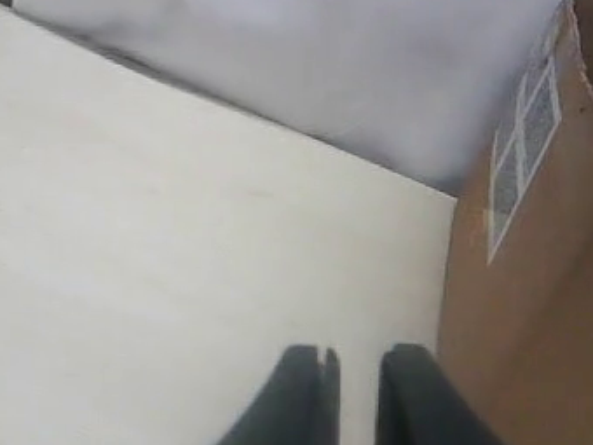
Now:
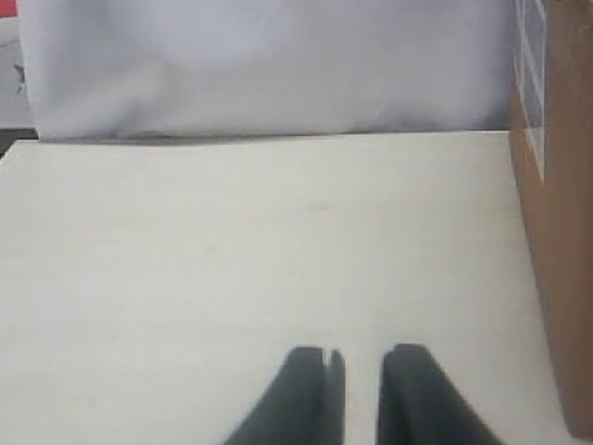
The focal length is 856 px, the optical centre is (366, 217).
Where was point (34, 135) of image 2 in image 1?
[7, 2]
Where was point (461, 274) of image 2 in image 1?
[373, 314]
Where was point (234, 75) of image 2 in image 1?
[231, 36]
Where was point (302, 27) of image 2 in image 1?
[315, 21]
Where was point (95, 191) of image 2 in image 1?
[50, 84]
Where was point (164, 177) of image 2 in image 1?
[124, 101]
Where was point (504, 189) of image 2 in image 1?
[437, 251]
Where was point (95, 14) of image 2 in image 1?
out of view
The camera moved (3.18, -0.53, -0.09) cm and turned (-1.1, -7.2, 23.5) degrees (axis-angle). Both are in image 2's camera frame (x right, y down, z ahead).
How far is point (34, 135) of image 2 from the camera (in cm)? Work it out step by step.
Match in image 1: (7, 2)
Lens distortion: small
Without the rotation = (7, 2) rotated by (1.1, 7.2, -23.5) degrees = (69, 129)
Shift in x = 69 − 34 = 35 px
Pixels from centre = 69 − 366 = -297 px
Depth = (focal length × move right − pixels from centre × move ahead) / shift = (856 × 3.18 − (-297) × (-0.09)) / 35 = (2722.08 − 26.73) / 35 = 2695.35 / 35 = 77.0 cm
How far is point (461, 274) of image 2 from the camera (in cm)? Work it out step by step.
Match in image 1: (373, 314)
Lens distortion: small
Without the rotation = (373, 314) rotated by (1.1, 7.2, -23.5) degrees = (513, 266)
Shift in x = 513 − 461 = 52 px
Pixels from centre = 513 − 366 = 147 px
Depth = (focal length × move right − pixels from centre × move ahead) / shift = (856 × 3.18 − 147 × (-0.09)) / 52 = (2722.08 − (-13.23)) / 52 = 2735.31 / 52 = 52.6 cm
